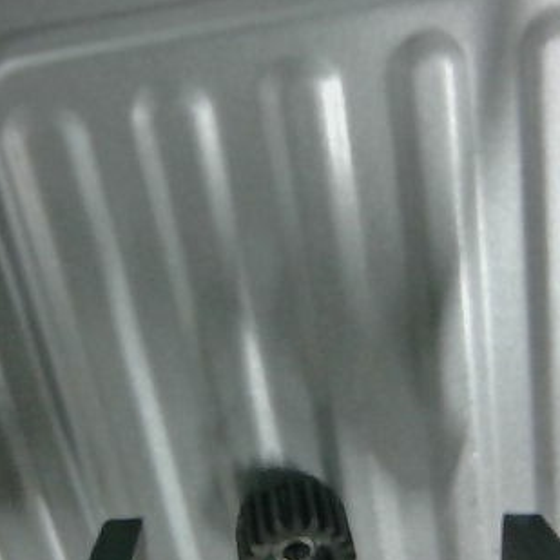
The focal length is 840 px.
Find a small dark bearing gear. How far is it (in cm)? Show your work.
Location: (294, 540)
Edges: (237, 543), (349, 533)
Apparent span = sqrt((349 - 237)^2 + (543 - 533)^2) = 112 px
Actual span: about 2.1 cm
Depth = focal length * actual span / apparent span = 840 * 2.1 / 112 = 15.8 cm
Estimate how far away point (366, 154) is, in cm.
13.5
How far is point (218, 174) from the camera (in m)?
0.14
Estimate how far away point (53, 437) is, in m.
0.15
